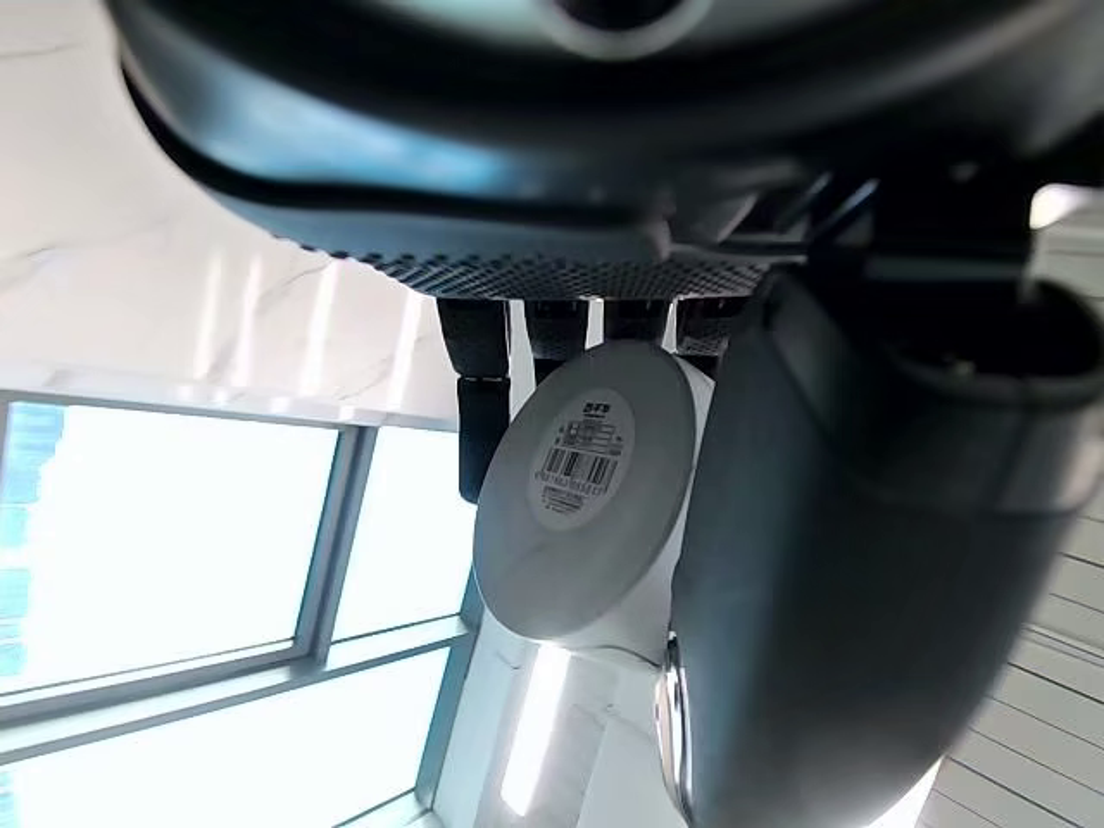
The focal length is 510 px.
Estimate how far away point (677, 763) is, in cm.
7.7
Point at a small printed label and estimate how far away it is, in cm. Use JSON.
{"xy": [583, 456], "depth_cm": 10.3}
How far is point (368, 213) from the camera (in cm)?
6.3
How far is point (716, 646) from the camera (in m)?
0.060
